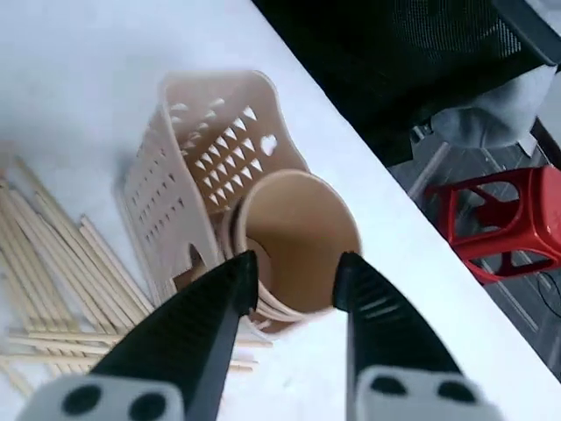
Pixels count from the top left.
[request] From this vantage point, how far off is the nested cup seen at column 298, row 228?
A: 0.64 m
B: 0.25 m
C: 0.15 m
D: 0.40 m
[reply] B: 0.25 m
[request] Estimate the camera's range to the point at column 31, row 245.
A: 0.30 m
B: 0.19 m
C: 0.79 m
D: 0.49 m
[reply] A: 0.30 m
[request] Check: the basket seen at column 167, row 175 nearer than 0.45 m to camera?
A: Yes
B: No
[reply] A: Yes
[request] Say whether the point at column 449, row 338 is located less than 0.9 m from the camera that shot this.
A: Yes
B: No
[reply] A: Yes
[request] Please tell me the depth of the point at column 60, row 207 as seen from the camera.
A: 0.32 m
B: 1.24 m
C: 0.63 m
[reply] A: 0.32 m
